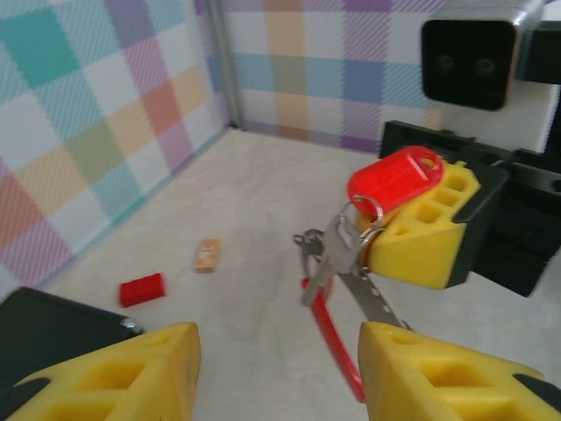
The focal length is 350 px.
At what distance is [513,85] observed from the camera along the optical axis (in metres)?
0.155

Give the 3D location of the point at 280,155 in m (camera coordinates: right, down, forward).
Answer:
(0.012, -0.123, 0.762)

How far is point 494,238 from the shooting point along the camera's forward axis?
0.178 meters

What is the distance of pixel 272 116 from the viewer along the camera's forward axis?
0.893m

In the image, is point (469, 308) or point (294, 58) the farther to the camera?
point (294, 58)

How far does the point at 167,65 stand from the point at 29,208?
1.249 feet

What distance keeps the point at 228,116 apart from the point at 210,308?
1.935 feet

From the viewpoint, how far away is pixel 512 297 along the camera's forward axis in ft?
1.466

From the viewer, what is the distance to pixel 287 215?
61.3 centimetres

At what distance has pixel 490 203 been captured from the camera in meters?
0.146

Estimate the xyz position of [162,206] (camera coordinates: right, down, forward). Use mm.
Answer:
(-220, -10, 671)

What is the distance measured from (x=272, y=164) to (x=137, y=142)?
277 millimetres

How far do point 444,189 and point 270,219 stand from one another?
1.530 ft

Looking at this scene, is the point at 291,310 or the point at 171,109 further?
the point at 171,109

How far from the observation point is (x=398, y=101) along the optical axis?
0.712m

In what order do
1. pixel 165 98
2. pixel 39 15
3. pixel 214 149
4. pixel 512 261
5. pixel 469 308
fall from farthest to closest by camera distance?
pixel 214 149, pixel 165 98, pixel 39 15, pixel 469 308, pixel 512 261

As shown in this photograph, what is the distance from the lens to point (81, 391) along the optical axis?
0.060m
